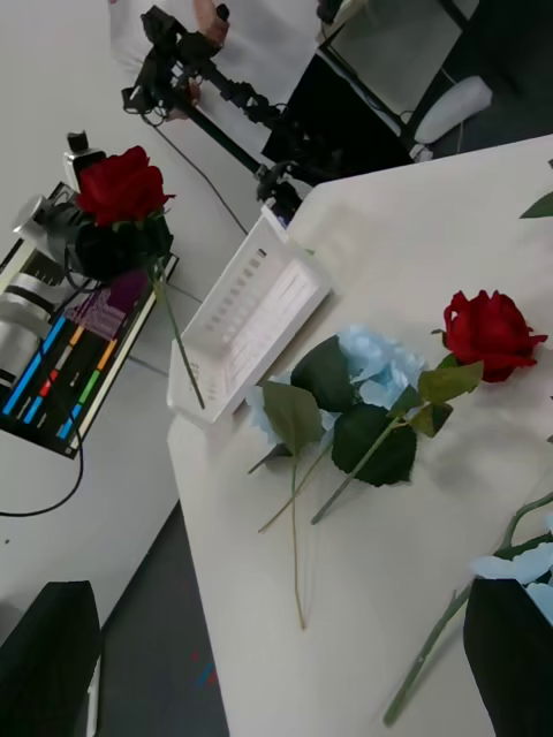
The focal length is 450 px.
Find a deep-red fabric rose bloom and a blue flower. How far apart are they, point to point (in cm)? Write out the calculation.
Deep-red fabric rose bloom: pixel (495, 331), depth ~ 35.1 cm
Blue flower: pixel (379, 370), depth ~ 45.6 cm
Difference across the image ~ 7.3 cm
Depth difference = 45.6 - 35.1 = 10.5 cm
Total distance = sqrt(difference across the image**2 + depth difference**2) = sqrt(7.3**2 + 10.5**2) = 12.8 cm
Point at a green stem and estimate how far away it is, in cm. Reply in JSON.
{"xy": [392, 426], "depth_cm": 43.4}
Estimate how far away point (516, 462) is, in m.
0.349
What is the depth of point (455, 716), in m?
0.303
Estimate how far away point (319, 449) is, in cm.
57.4
